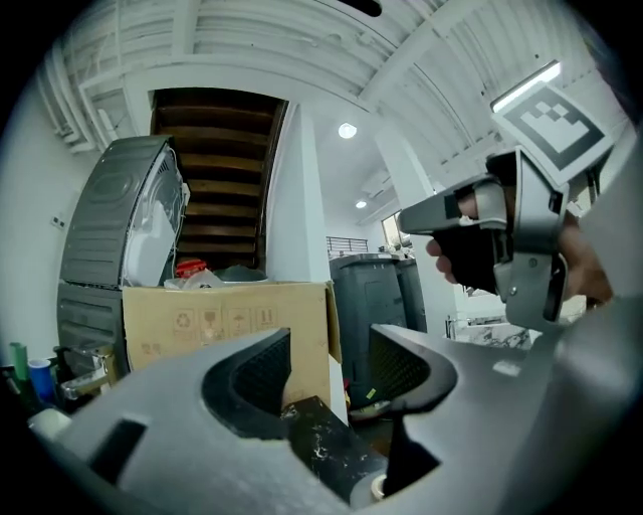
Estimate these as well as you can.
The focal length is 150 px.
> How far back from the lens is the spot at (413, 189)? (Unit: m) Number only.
1.05
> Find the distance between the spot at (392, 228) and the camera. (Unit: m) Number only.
7.49
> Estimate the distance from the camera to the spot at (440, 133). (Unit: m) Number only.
1.40
